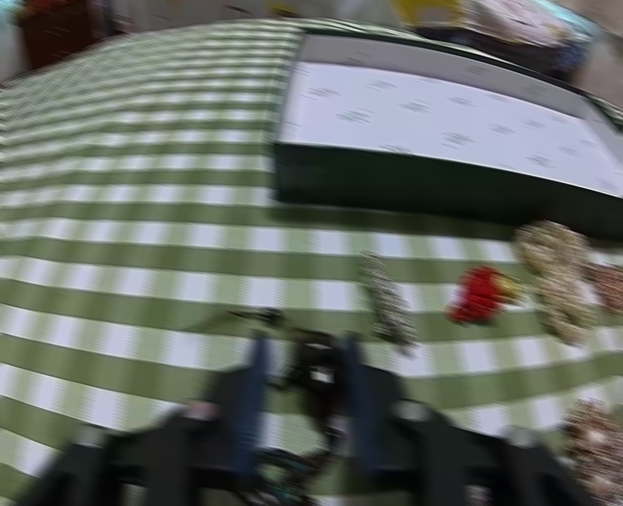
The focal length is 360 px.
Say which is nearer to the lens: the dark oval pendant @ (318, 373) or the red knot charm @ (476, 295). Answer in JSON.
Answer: {"answer": "dark oval pendant"}
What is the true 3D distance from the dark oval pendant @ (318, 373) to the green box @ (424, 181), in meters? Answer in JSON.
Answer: {"answer_m": 0.100}
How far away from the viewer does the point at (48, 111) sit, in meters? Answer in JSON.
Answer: {"answer_m": 0.251}
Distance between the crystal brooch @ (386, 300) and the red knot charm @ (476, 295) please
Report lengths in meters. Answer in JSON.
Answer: {"answer_m": 0.040}
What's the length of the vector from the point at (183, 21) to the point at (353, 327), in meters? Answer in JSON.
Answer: {"answer_m": 1.146}
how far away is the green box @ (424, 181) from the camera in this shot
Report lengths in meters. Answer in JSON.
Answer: {"answer_m": 0.158}
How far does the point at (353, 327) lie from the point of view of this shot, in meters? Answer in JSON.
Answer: {"answer_m": 0.138}
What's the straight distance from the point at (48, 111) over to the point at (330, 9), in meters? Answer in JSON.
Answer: {"answer_m": 0.479}
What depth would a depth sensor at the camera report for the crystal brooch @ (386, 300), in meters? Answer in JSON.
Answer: {"answer_m": 0.142}
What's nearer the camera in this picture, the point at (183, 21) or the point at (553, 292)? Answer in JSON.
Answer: {"answer": "point at (553, 292)"}
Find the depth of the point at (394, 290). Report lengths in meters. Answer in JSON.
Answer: {"answer_m": 0.145}
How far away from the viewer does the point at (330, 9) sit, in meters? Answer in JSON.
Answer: {"answer_m": 0.515}
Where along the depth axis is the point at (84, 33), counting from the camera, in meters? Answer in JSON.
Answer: {"answer_m": 1.383}
